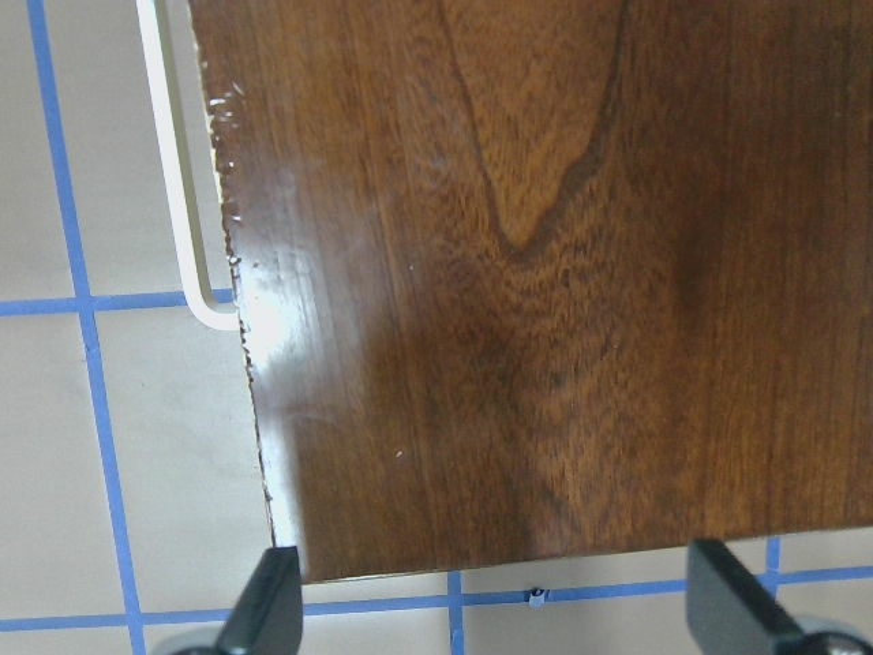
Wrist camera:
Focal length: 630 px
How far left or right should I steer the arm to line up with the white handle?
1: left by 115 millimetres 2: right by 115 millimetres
1
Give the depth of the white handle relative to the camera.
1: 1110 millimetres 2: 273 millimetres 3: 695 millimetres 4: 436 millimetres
2
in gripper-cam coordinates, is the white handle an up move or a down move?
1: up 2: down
1
